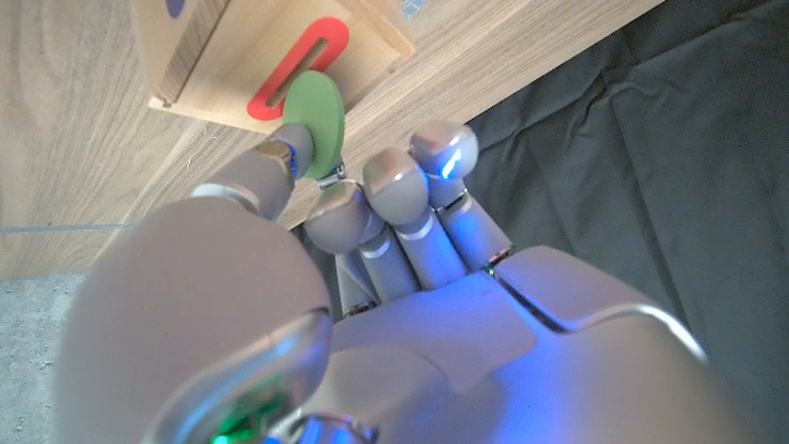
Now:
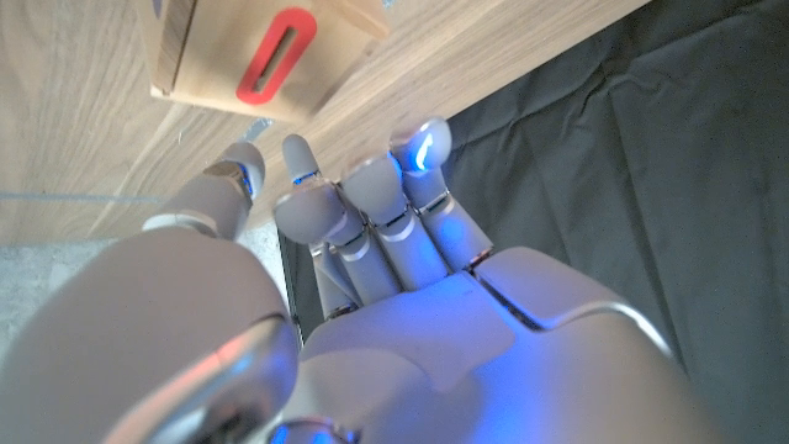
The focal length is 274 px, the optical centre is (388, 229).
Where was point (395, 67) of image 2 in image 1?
[402, 85]
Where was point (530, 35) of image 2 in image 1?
[533, 48]
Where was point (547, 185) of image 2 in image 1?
[554, 193]
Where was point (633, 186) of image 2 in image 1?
[640, 191]
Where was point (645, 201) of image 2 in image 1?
[653, 205]
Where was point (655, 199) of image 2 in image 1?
[663, 202]
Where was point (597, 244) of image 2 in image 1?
[607, 250]
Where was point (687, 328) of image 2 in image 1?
[704, 331]
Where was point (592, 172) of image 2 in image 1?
[598, 178]
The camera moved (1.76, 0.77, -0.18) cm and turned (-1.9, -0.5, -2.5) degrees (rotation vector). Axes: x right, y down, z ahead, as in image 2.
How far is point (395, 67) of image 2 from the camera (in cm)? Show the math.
In image 1: (402, 85)
Lens distortion: small, but non-square pixels can throw off triangulation
Estimated depth ≈ 31.1 cm
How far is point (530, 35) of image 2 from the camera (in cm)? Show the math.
In image 1: (533, 48)
Lens distortion: small, but non-square pixels can throw off triangulation
Estimated depth ≈ 32.5 cm
